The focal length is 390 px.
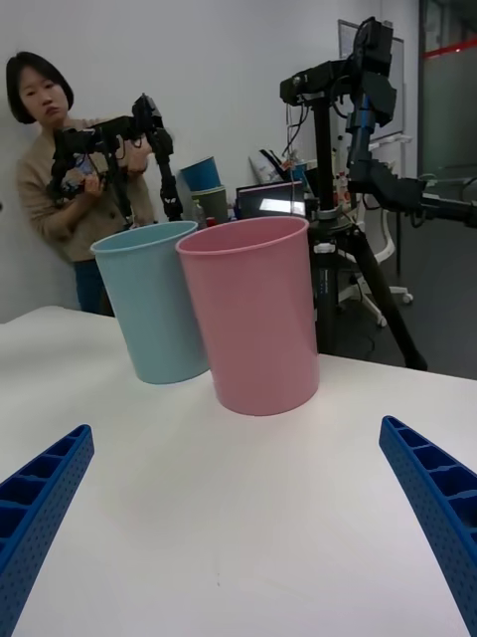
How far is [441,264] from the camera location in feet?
9.635

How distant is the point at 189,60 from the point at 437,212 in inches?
78.48

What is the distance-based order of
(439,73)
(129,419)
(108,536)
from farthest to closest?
(439,73) → (129,419) → (108,536)

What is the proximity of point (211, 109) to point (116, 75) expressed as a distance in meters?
0.651

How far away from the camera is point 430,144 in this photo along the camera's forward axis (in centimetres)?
465.4

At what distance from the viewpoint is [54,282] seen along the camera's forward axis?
1.635 meters

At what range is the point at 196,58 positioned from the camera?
2175 mm

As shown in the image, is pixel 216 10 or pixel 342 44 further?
pixel 342 44

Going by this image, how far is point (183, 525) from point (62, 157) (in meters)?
1.032

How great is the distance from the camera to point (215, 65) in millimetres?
2295

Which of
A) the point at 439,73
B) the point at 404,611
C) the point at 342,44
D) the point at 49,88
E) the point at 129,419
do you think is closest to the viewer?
the point at 404,611

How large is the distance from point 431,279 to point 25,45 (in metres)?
2.623

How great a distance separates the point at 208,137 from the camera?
7.612 feet

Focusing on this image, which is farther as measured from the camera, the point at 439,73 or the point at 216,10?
the point at 439,73

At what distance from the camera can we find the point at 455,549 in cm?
9.3

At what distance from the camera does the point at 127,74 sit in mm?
1863

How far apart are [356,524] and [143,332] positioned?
0.372 m

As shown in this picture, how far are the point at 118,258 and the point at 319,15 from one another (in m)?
3.564

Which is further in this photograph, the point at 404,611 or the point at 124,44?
the point at 124,44

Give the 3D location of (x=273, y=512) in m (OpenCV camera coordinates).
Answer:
(0.037, 0.178, 0.363)

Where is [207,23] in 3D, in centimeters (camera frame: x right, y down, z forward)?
(-15.7, -171.4, 222.0)

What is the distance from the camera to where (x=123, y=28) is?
5.976 ft

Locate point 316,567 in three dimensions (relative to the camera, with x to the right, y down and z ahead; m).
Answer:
(0.065, 0.196, 0.308)
